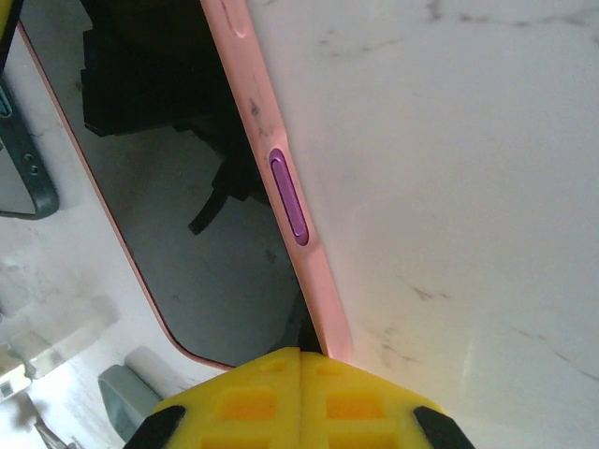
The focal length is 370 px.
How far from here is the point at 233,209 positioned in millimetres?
89

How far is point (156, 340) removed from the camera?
0.537ft

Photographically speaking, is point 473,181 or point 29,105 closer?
point 473,181

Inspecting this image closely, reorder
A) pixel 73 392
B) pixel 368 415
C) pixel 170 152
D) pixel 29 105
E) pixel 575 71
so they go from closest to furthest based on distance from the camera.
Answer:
pixel 575 71
pixel 368 415
pixel 170 152
pixel 29 105
pixel 73 392

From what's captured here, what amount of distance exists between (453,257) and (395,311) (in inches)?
0.78

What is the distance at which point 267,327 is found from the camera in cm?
9.9

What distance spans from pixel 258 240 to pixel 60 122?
0.10 meters

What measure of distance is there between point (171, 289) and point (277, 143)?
0.236ft

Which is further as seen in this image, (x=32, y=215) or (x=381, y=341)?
(x=32, y=215)

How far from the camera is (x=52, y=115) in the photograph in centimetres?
13.6

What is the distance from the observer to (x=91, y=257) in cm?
16.9

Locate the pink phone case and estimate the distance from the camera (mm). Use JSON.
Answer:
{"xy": [244, 94], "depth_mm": 73}

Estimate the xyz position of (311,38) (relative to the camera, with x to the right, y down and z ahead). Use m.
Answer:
(0.002, -0.035, 0.068)

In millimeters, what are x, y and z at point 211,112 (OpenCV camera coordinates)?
(-19, -25, 81)

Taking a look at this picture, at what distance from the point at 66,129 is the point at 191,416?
0.357 ft

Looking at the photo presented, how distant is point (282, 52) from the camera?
7.2 centimetres

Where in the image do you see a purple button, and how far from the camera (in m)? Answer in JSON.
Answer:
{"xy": [290, 201], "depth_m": 0.079}

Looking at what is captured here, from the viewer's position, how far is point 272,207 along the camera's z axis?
0.08 metres

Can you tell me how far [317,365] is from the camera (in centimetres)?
8.1
